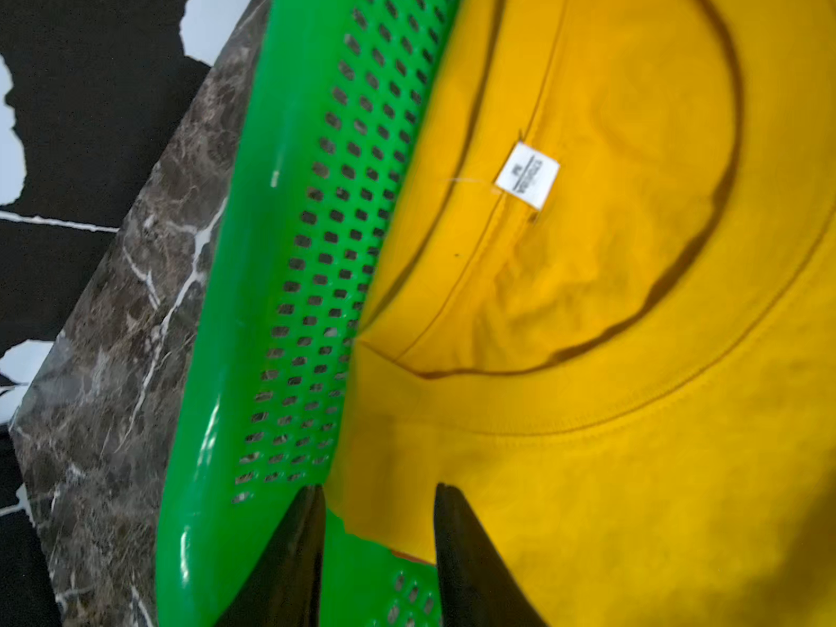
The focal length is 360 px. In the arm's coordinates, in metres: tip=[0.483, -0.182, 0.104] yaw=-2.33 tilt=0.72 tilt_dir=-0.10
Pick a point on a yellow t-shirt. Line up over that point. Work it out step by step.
Yellow t-shirt: at (626, 358)
Where the gripper would land: (443, 445)
Offset right in the picture ≈ 0.062 m
Offset up in the picture ≈ 0.033 m
Picture right, in the arm's axes = (cos(yaw), sin(yaw)) = (cos(-2.33), sin(-2.33)) = (-0.688, -0.725)
Picture up, in the arm's axes = (-sin(yaw), cos(yaw)) = (0.725, -0.688)
Move = offset right · picture right + offset up · picture up = 0.062 · (-0.688, -0.725) + 0.033 · (0.725, -0.688) = (-0.019, -0.068) m
Target = tip + move = (0.483, -0.182) + (-0.019, -0.068) = (0.464, -0.250) m
Length of the move = √((-0.019)² + (-0.068)²) = 0.071 m
Lined up before the move (within 0.02 m)? 0.071 ≥ 0.02, so no
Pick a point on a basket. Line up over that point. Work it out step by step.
Basket: at (347, 67)
Where the gripper would land: (443, 445)
Offset right in the picture ≈ -0.014 m
Offset up in the picture ≈ 0.121 m
Picture right, in the arm's axes = (cos(yaw), sin(yaw)) = (cos(-2.33), sin(-2.33)) = (-0.688, -0.725)
Picture up, in the arm's axes = (-sin(yaw), cos(yaw)) = (0.725, -0.688)
Move = offset right · picture right + offset up · picture up = -0.014 · (-0.688, -0.725) + 0.121 · (0.725, -0.688) = (0.097, -0.073) m
Target = tip + move = (0.483, -0.182) + (0.097, -0.073) = (0.580, -0.255) m
Length of the move = √(0.097² + (-0.073)²) = 0.121 m
Lined up before the move (within 0.02 m)? 0.121 ≥ 0.02, so no
